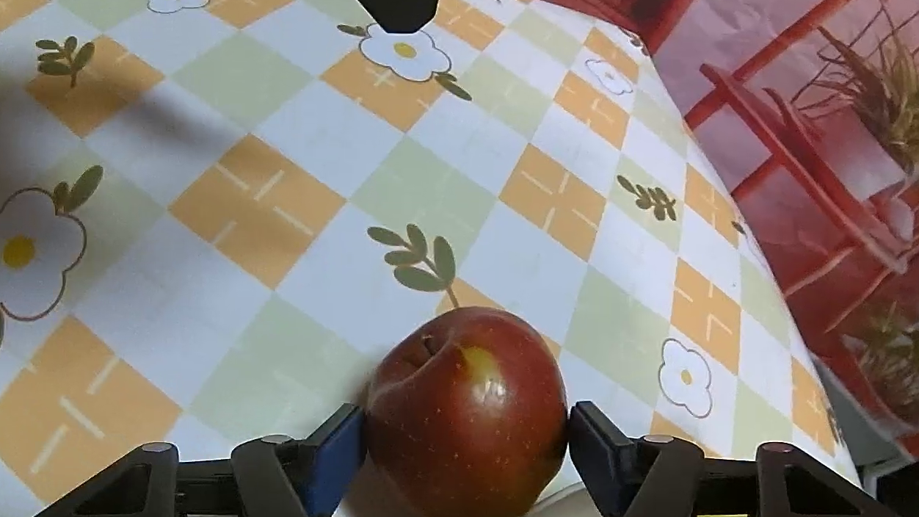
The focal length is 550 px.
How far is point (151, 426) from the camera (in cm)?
15.0
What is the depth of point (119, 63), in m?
0.212
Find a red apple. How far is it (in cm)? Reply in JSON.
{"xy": [466, 402], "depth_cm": 12.4}
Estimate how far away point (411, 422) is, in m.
0.127
